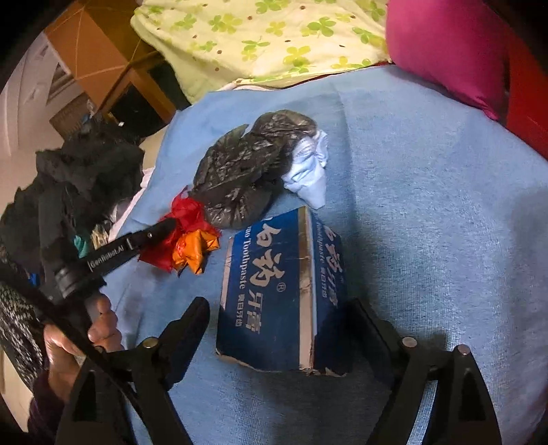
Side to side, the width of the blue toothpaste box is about seven centimetres.
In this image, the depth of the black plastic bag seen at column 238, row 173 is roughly fourteen centimetres.
